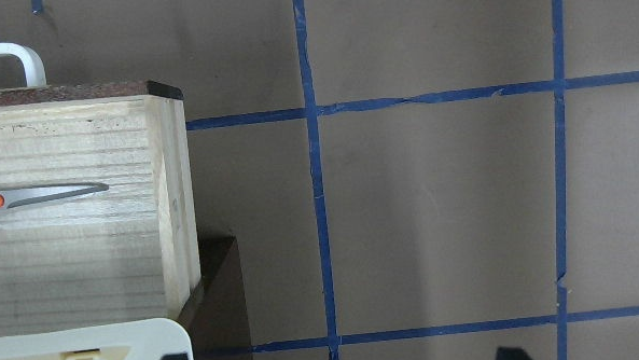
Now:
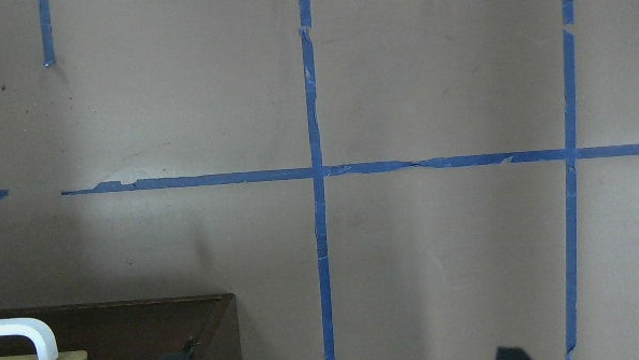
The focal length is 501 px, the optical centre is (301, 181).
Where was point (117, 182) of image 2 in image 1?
hidden
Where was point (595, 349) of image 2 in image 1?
[585, 276]
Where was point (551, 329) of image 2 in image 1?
[542, 257]
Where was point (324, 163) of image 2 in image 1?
[317, 102]
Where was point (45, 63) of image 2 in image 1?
[33, 10]
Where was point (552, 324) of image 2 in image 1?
[543, 253]
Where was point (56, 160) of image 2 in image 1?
hidden
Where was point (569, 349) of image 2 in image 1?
[560, 277]
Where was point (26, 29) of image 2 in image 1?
out of view
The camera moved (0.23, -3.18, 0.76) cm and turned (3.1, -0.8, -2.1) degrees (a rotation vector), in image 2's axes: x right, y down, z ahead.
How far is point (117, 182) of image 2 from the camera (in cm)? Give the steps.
In image 1: hidden, so can't triangulate
Estimated depth ≈ 48.6 cm
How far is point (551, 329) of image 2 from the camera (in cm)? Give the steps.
In image 1: (542, 257)
Lens distortion: small
Corrected for the turn = (542, 257) rotated by (-3.1, 0.8, 2.1) degrees = (550, 295)
Parallax in y = 295 - 329 = -34 px
Pixels from centre = 295 - 181 = 114 px
Depth = (focal length * move down - pixels from centre * move ahead) / parallax = (501 * (-3.18) - 114 * 0.76) / (-34) = (-1593.18 - 86.64) / (-34) = -1679.82 / (-34) = 49.4 cm
